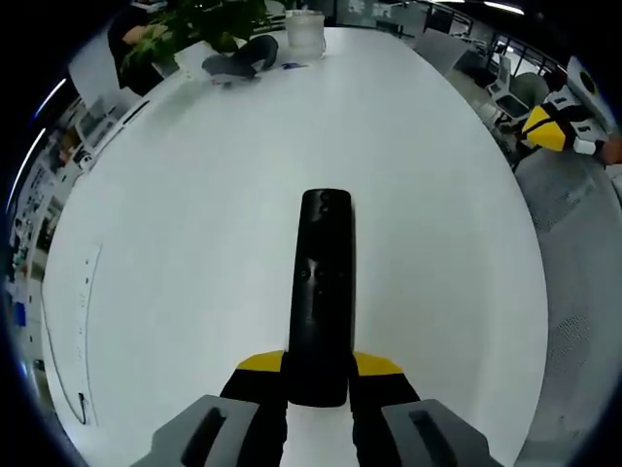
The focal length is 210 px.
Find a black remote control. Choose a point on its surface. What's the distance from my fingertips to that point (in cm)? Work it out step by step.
Where the fingertips would meet: pixel (317, 328), depth ≈ 12.4 cm
Black remote control: pixel (318, 355), depth ≈ 10.4 cm
Ahead = object depth − fingertip depth = 10.4 − 12.4 = -2.0 cm
Right of the fingertips ≈ 0.1 cm
Down from the fingertips ≈ 0.9 cm
Straight-line distance = √(ahead² + right² + down²) = √((-2.0)² + 0.1² + 0.9²) = 2.2 cm
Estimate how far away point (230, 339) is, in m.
0.132
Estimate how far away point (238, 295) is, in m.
0.144
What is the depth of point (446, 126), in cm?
21.8
